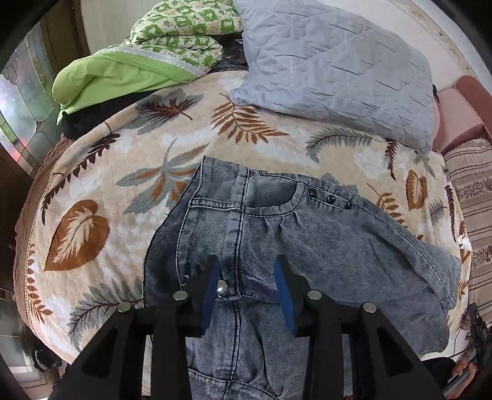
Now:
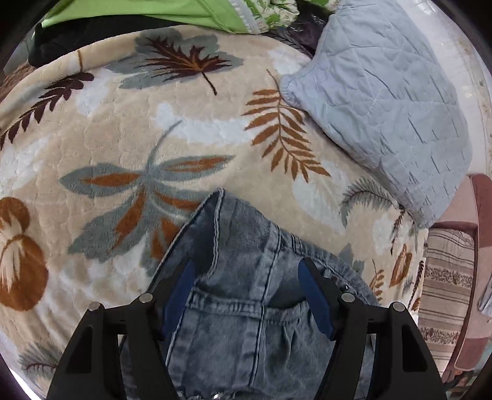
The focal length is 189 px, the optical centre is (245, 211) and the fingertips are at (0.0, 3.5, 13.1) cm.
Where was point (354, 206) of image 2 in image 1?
[322, 147]
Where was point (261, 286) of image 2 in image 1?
[239, 194]
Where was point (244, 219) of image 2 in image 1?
[220, 165]
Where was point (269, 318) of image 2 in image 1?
[249, 212]
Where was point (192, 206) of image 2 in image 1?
[191, 171]
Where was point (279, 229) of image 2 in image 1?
[246, 167]
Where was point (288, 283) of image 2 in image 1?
[261, 193]
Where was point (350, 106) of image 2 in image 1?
[280, 84]
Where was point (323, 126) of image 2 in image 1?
[268, 106]
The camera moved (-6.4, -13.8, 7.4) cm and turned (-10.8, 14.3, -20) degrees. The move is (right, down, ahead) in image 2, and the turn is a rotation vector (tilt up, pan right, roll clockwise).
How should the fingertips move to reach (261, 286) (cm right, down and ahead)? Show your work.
Match in image 1: (239, 194)
Lens distortion: small
Without the rotation = (239, 194) rotated by (10.8, -14.3, 20) degrees = (203, 147)
Shift in y = 147 − 286 = -139 px
Pixels from centre = 147 − 211 = -64 px
Depth = (focal length × move down − pixels from centre × move ahead) / shift = (189 × (-13.8) − (-64) × 7.4) / (-139) = (-2608.2 − (-473.6)) / (-139) = -2134.6 / (-139) = 15.4 cm
Right of the camera ≈ 1.4 cm
Down from the camera ≈ 6.4 cm
Offset = (right, down, depth) − fingertips = (1.4, 6.4, 15.4) − (0.0, 3.5, 13.1) = (1.4, 2.9, 2.3) cm
Between the fingers? no
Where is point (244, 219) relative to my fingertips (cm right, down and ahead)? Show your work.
Match in image 1: (220, 165)
Lens distortion: small
Without the rotation = (220, 165) rotated by (10.8, -14.3, 20) degrees = (193, 106)
Shift in y = 106 − 219 = -113 px
Pixels from centre = 106 − 211 = -105 px
Depth = (focal length × move down − pixels from centre × move ahead) / shift = (189 × (-13.8) − (-105) × 7.4) / (-113) = (-2608.2 − (-777)) / (-113) = -1831.2 / (-113) = 16.2 cm
Right of the camera = (x − centre x) × depth / focal length = (244 − 245) × 16.2 / 189 = -0.1 cm
Down from the camera = (y − centre y) × depth / focal length = (219 − 211) × 16.2 / 189 = 0.7 cm
Offset = (right, down, depth) − fingertips = (-0.1, 0.7, 16.2) − (0.0, 3.5, 13.1) = (-0.1, -2.8, 3.1) cm
Between the fingers? no
